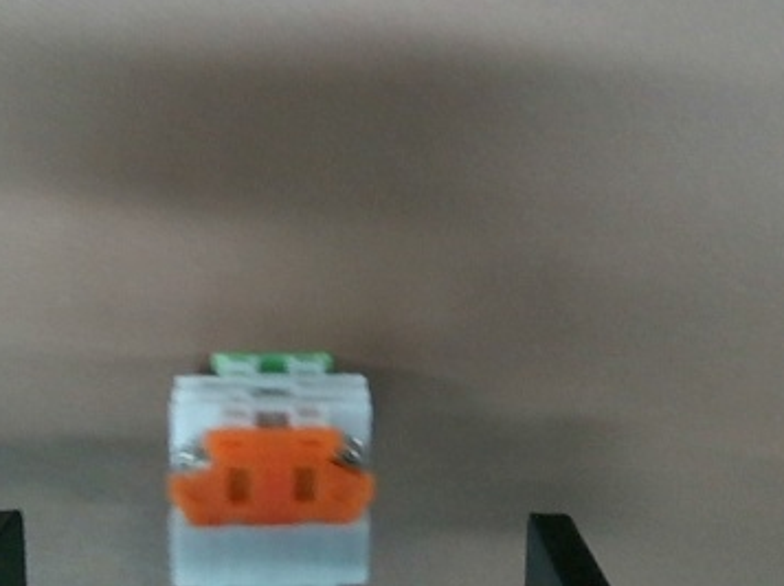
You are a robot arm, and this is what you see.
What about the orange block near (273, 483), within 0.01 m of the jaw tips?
No.
